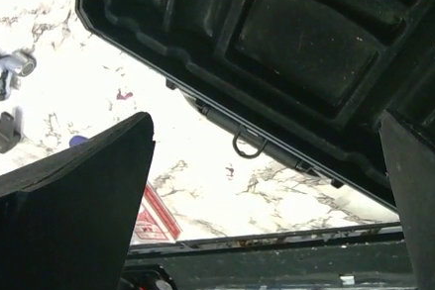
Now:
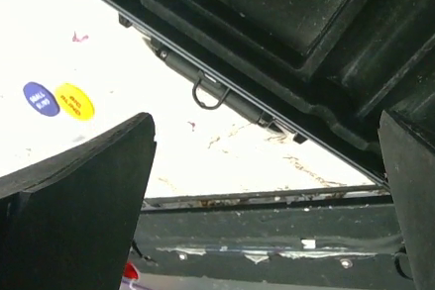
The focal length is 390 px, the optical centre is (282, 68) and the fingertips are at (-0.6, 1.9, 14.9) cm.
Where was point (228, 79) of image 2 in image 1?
[265, 131]
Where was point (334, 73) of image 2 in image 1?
[365, 121]
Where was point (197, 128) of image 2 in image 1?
[236, 173]
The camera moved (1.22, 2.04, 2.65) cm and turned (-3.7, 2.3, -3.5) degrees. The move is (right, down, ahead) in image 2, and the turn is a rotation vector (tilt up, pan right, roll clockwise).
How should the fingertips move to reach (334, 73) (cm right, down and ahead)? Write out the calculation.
Same point in image 1: (365, 121)
Lens distortion: small
With the camera's turn undone = (365, 121) rotated by (3.7, -2.3, 3.5) degrees = (346, 100)
Shift in y = 100 - 73 = 27 px
Pixels from centre = 100 - 68 = 32 px
Depth = (focal length × move down - pixels from centre × move ahead) / shift = (390 × 2.04 - 32 × 2.65) / 27 = (795.6 - 84.8) / 27 = 710.8 / 27 = 26.3 cm
Right of the camera = (x - centre x) × depth / focal length = (334 - 282) × 26.3 / 390 = 3.5 cm
Down from the camera = (y - centre y) × depth / focal length = (73 - 68) × 26.3 / 390 = 0.3 cm
Offset = (right, down, depth) - fingertips = (3.5, 0.3, 26.3) - (-0.6, 1.9, 14.9) = (4.1, -1.6, 11.4) cm
Between the fingers? no
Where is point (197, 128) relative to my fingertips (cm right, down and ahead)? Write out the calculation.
Same point in image 1: (236, 173)
Lens distortion: small
With the camera's turn undone = (236, 173) rotated by (3.7, -2.3, 3.5) degrees = (215, 144)
Shift in x = 215 - 197 = 18 px
Pixels from centre = 215 - 282 = -67 px
Depth = (focal length × move right - pixels from centre × move ahead) / shift = (390 × 1.22 - (-67) × 2.65) / 18 = (475.8 - (-177.55)) / 18 = 653.35 / 18 = 36.3 cm
Right of the camera = (x - centre x) × depth / focal length = (197 - 282) × 36.3 / 390 = -7.9 cm
Down from the camera = (y - centre y) × depth / focal length = (128 - 68) × 36.3 / 390 = 5.6 cm
Offset = (right, down, depth) - fingertips = (-7.9, 5.6, 36.3) - (-0.6, 1.9, 14.9) = (-7.3, 3.7, 21.4) cm
Between the fingers? no
